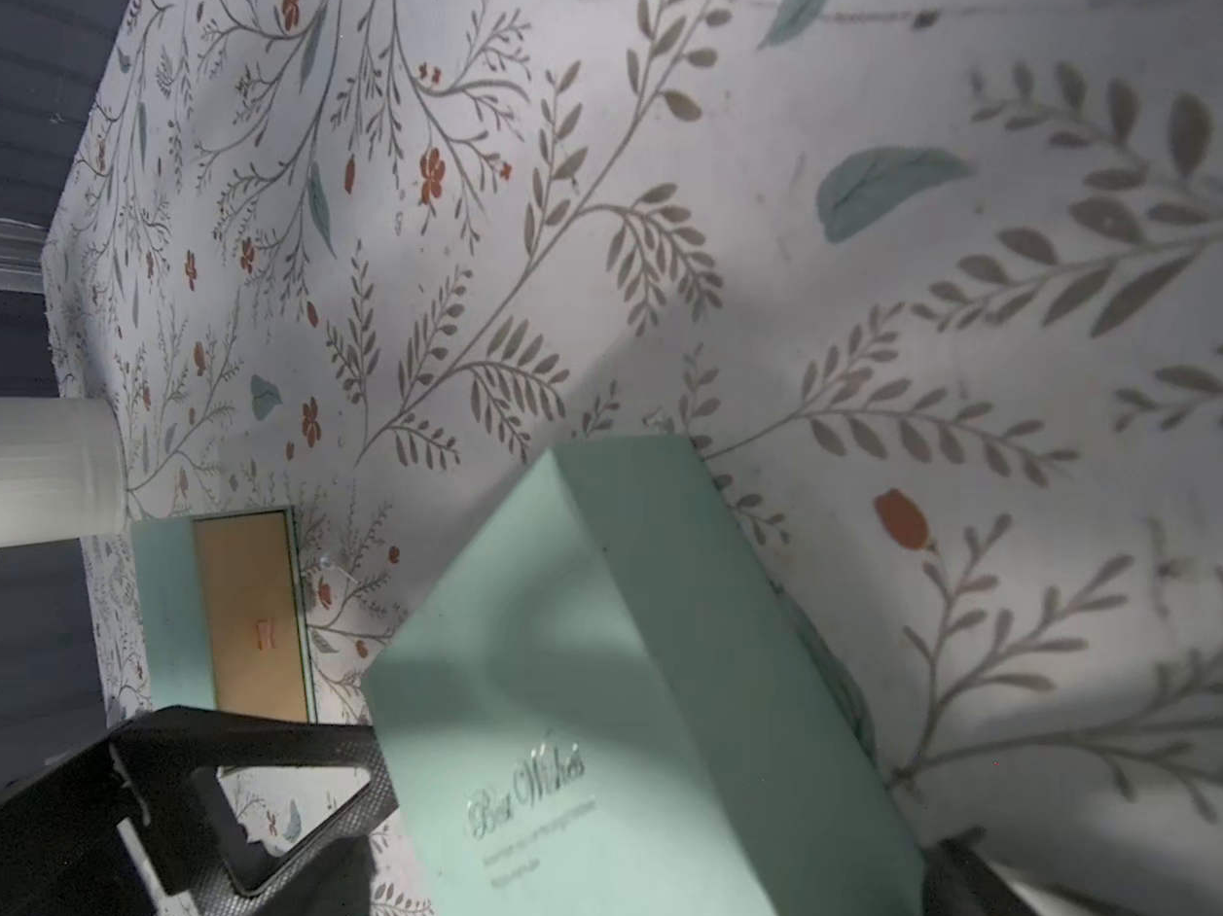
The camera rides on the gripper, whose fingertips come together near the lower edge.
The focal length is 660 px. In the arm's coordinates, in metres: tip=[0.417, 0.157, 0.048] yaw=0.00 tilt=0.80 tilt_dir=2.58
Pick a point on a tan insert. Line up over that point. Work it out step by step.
Tan insert: at (245, 619)
Going straight down, the gripper lands at: (656, 878)
Error right in the image: about -0.219 m
Error up in the image: about -0.003 m
Image right, in the arm's axes = (cos(yaw), sin(yaw)) = (cos(0.00), sin(0.00)) = (1.000, 0.000)
Image up, in the arm's axes = (-sin(yaw), cos(yaw)) = (0.000, 1.000)
Move = error right * image right + error up * image up = -0.219 * (1.000, 0.000) + (-0.003) * (0.000, 1.000) = (-0.219, -0.003) m
New position = tip + move = (0.417, 0.157) + (-0.219, -0.003) = (0.198, 0.154) m
Distance to move = sqrt((-0.219)^2 + (-0.003)^2) = 0.219 m
Lined up to begin with (within 0.02 m)? 0.219 >= 0.02, so no
